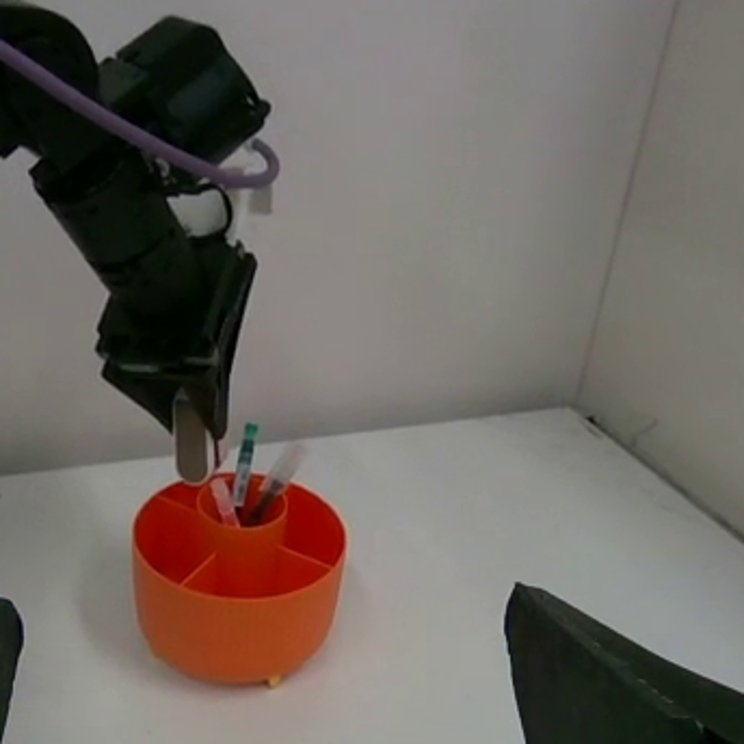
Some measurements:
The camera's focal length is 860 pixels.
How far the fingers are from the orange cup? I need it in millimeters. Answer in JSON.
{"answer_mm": 387}
